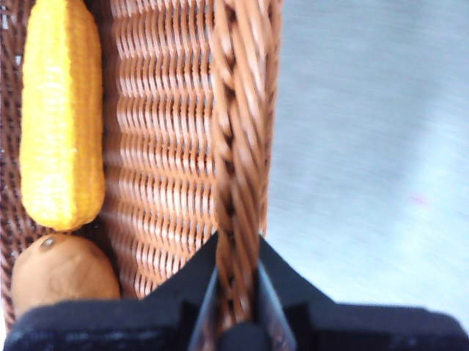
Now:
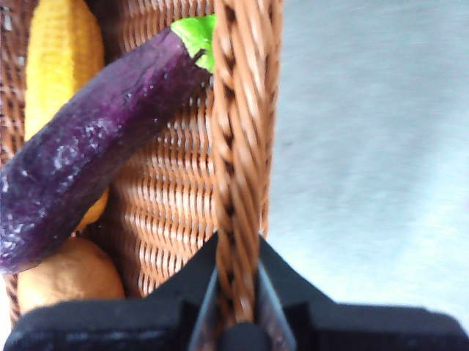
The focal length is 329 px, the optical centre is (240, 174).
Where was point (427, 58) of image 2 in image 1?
[367, 62]
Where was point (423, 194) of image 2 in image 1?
[370, 191]
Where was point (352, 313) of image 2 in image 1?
on the gripper
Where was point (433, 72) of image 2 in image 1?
[373, 75]
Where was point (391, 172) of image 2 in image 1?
[340, 171]
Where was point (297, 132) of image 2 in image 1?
hidden
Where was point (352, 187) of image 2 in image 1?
[305, 187]
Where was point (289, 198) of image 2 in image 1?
hidden
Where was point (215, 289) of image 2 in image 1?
on the gripper
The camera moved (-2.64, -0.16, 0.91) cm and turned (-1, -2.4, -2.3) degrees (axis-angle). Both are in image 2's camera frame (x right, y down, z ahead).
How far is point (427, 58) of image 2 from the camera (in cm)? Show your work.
Same point in image 1: (367, 62)
Lens distortion: small
With the camera's turn undone = (367, 62) rotated by (1, 2.4, 2.3) degrees = (389, 59)
Disparity in x = 389 − 427 = -38 px
Pixels from centre = 389 − 240 = 149 px
Depth = (focal length × move right − pixels from centre × move ahead) ÷ disparity = (329 × (-2.64) − 149 × 0.91) ÷ (-38) = (-868.56 − 135.59) ÷ (-38) = -1004.15 ÷ (-38) = 26.4 cm
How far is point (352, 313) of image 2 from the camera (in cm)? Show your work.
Same point in image 1: it moves with the camera, so can't triangulate
Estimated depth ≈ 5.7 cm
